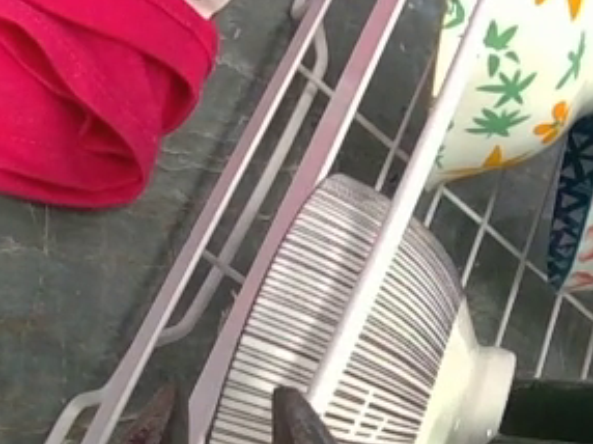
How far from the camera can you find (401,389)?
0.584 ft

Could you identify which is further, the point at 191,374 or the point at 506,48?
the point at 191,374

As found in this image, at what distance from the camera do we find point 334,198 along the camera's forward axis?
0.20 metres

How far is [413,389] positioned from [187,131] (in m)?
0.17

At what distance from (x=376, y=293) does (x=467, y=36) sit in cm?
7.8

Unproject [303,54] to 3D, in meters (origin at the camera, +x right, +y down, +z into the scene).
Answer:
(0.002, -0.071, 0.355)

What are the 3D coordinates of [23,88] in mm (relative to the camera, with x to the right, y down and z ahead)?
(-89, -44, 264)

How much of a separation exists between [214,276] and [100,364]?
2.25 inches

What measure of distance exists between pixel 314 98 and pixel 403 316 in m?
0.19

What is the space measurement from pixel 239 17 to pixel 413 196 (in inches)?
7.56

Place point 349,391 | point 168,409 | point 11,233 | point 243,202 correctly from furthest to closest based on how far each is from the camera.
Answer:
point 243,202 → point 11,233 → point 349,391 → point 168,409

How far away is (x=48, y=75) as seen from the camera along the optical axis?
0.27m

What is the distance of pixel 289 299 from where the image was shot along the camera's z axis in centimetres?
18.4

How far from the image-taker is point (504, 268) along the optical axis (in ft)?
1.33

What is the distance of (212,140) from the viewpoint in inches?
12.73

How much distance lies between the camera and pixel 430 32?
0.41 metres

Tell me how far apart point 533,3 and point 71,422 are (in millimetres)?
193

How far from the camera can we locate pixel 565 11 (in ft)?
0.81

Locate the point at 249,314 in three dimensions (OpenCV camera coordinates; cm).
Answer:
(-1.1, 2.1, 18.1)

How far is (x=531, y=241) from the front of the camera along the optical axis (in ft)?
1.39

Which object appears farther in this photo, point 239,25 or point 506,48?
point 239,25

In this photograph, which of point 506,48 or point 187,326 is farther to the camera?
point 187,326

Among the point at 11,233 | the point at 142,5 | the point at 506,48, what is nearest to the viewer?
the point at 506,48
